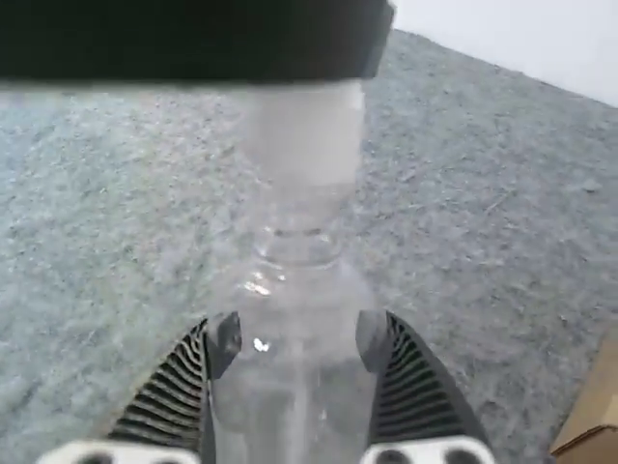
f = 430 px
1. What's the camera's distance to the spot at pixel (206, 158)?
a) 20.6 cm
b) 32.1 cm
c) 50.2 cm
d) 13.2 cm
b)
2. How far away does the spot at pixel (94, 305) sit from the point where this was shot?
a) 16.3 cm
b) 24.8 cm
b)
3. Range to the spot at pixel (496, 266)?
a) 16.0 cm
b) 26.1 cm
b)
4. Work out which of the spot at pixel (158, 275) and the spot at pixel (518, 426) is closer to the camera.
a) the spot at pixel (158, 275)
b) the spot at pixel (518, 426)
b)
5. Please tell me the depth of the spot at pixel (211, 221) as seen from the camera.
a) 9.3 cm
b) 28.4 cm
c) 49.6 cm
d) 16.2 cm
b)
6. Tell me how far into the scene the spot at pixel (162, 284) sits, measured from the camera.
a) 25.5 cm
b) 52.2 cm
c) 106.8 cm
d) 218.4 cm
a)
